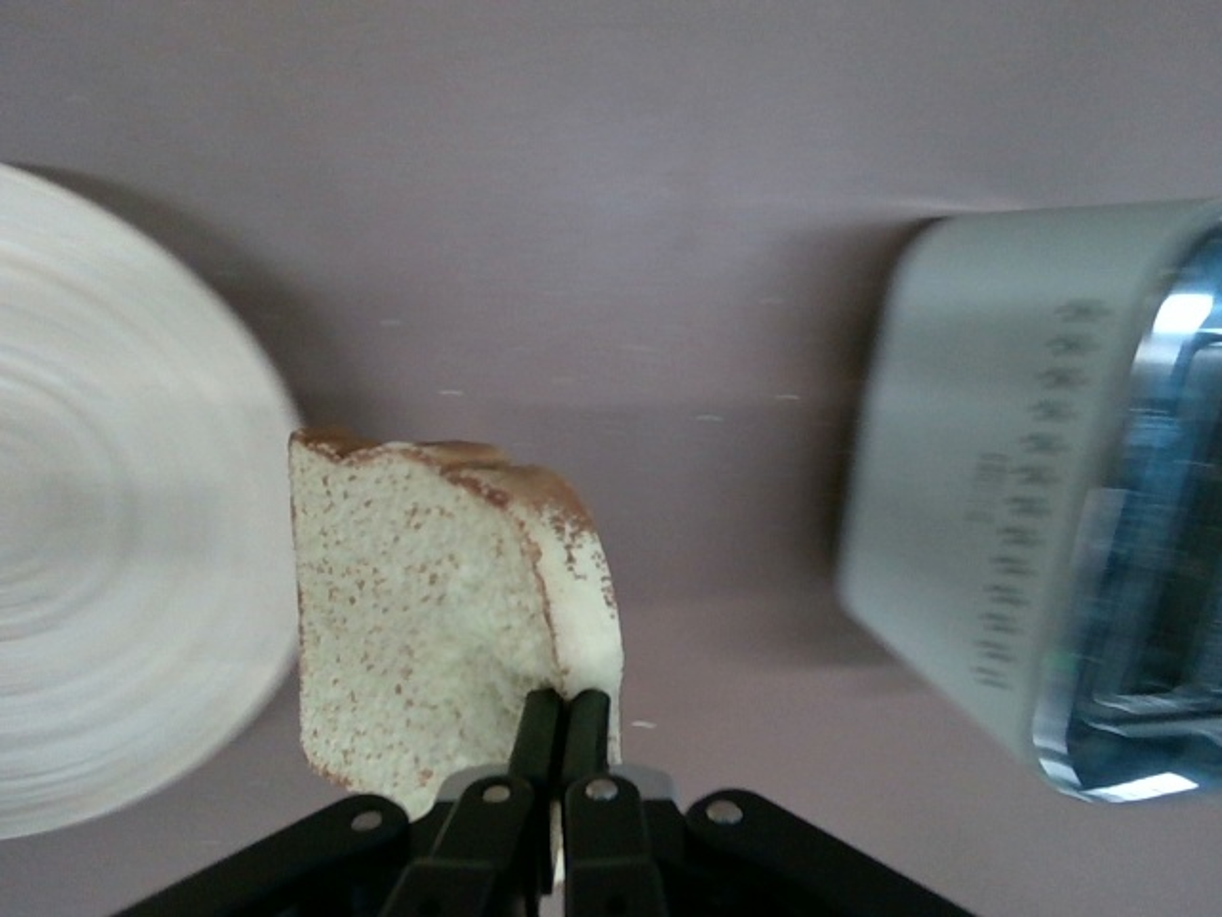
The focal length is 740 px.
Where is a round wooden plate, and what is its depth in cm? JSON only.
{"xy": [115, 595], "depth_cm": 34.5}
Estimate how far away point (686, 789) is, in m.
0.475
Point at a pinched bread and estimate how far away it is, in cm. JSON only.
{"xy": [430, 612], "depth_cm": 17.7}
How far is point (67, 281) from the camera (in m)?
0.299
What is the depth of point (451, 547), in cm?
17.0
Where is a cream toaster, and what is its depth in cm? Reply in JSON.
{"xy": [1011, 516], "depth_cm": 30.4}
